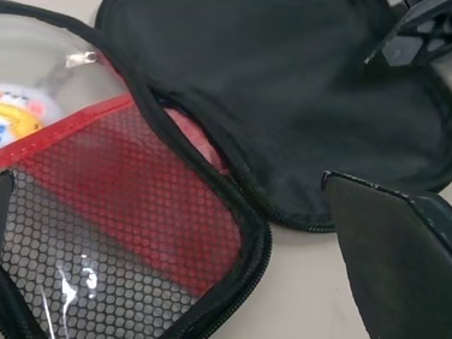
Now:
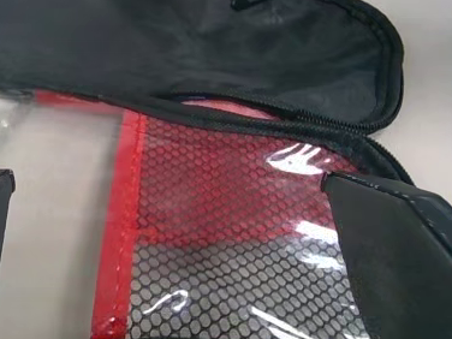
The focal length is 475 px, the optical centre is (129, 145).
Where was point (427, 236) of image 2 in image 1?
on the gripper
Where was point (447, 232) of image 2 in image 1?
on the gripper
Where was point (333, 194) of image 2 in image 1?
on the gripper
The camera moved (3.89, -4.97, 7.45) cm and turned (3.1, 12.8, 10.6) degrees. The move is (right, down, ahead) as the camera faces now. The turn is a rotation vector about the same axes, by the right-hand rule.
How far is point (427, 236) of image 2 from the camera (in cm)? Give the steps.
In image 1: it moves with the camera, so can't triangulate
Estimated depth: about 7.0 cm
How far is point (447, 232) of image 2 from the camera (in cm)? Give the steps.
In image 1: it moves with the camera, so can't triangulate
Estimated depth: about 6.9 cm
